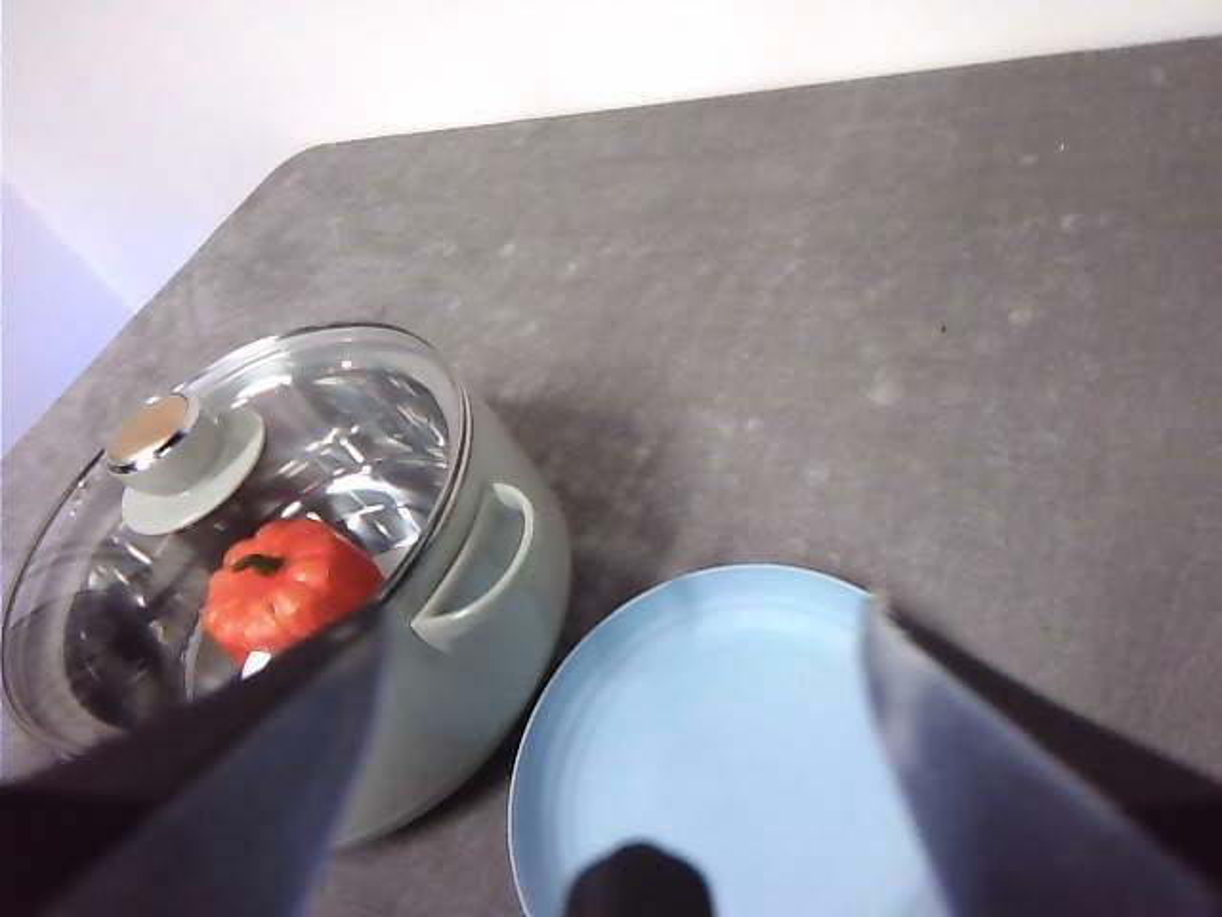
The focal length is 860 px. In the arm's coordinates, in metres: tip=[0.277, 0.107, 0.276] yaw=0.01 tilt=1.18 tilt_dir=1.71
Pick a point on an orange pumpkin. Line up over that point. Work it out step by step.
Orange pumpkin: pixel (287, 585)
Going straight down, the gripper lands: below the image
Offset right in the image ≈ -0.210 m
Offset up in the image ≈ 0.164 m
Image right, in the arm's axes = (cos(yaw), sin(yaw)) = (cos(0.01), sin(0.01)) = (1.000, 0.010)
Image up, in the arm's axes = (-sin(yaw), cos(yaw)) = (-0.010, 1.000)
Move = offset right · image right + offset up · image up = -0.210 · (1.000, 0.010) + 0.164 · (-0.010, 1.000) = (-0.212, 0.162) m
Target = tip + move = (0.277, 0.107) + (-0.212, 0.162) = (0.065, 0.269) m
Length of the move = √((-0.212)² + 0.162²) = 0.267 m
Lined up already (within 0.02 m)? 0.267 ≥ 0.02, so no
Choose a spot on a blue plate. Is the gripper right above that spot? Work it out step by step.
Blue plate: pixel (726, 744)
Going straight down, the gripper lands: below the image
Offset right in the image ≈ -0.029 m
Offset up in the image ≈ 0.107 m
Image right, in the arm's axes = (cos(yaw), sin(yaw)) = (cos(0.01), sin(0.01)) = (1.000, 0.010)
Image up, in the arm's axes = (-sin(yaw), cos(yaw)) = (-0.010, 1.000)
Move = offset right · image right + offset up · image up = -0.029 · (1.000, 0.010) + 0.107 · (-0.010, 1.000) = (-0.030, 0.107) m
Target = tip + move = (0.277, 0.107) + (-0.030, 0.107) = (0.247, 0.214) m
Length of the move = √((-0.030)² + 0.107²) = 0.111 m
Lined up (within 0.02 m)? 0.111 ≥ 0.02, so no
